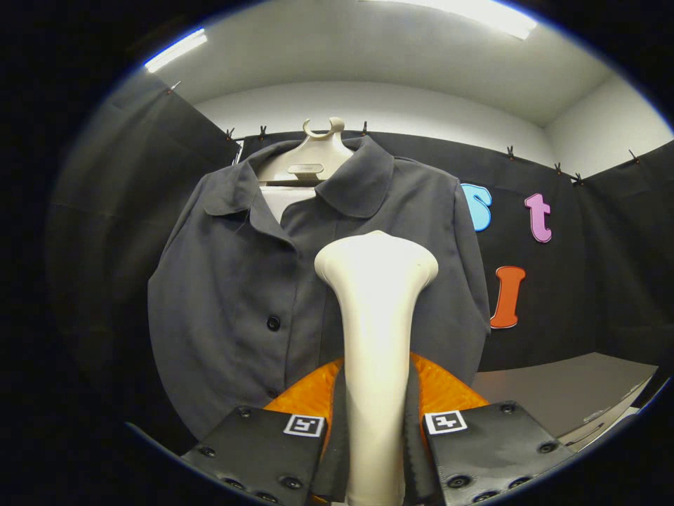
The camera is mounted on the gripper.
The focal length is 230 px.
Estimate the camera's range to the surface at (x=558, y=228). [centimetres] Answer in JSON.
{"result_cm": 79.1}
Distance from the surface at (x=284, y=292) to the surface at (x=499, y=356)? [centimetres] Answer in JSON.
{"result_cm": 106.5}
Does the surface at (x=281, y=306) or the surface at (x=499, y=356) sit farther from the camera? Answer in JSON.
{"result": "surface at (x=499, y=356)"}
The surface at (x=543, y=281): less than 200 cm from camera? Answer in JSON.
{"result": true}
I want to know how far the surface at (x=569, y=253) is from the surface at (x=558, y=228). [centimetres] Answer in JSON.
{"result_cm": 17.6}
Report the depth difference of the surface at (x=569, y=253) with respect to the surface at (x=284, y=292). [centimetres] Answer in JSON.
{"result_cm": 51.3}
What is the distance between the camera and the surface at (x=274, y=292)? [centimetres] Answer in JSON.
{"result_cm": 23.8}
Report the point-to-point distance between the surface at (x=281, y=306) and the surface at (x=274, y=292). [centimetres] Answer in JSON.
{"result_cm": 1.9}
